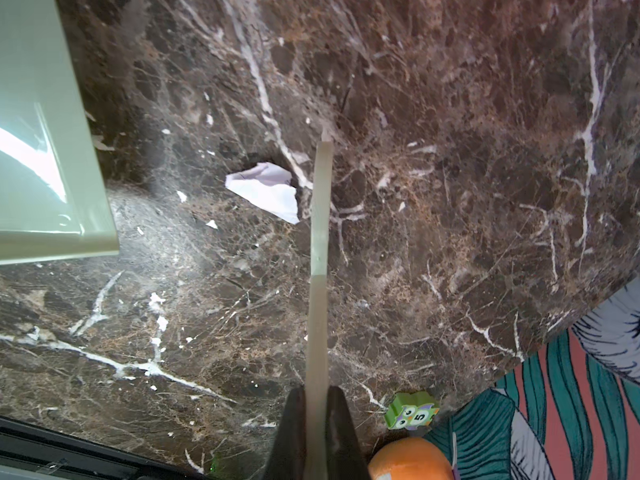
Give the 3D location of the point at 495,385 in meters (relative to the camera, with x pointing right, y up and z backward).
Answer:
(0.313, -0.244, -0.485)

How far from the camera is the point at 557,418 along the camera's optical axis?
0.41 m

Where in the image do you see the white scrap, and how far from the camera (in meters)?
[266,189], 0.194 meters

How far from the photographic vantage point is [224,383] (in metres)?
0.28

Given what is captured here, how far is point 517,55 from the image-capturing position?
0.22 meters

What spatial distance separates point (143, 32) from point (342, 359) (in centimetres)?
31.3

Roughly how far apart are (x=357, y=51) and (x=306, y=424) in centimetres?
20.5

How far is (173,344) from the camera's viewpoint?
244 millimetres

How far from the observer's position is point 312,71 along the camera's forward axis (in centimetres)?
18.6

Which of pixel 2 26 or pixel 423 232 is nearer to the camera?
pixel 2 26

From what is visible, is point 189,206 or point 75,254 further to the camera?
point 189,206

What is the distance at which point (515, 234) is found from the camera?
30.1cm

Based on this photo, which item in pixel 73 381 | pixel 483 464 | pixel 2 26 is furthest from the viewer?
pixel 483 464

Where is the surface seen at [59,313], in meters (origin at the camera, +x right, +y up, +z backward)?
(-0.206, -0.054, -0.205)

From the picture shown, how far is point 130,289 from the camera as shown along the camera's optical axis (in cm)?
21.2

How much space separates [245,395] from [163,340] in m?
0.11

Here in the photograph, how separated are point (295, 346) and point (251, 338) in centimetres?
4.9

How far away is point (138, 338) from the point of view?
0.23 metres
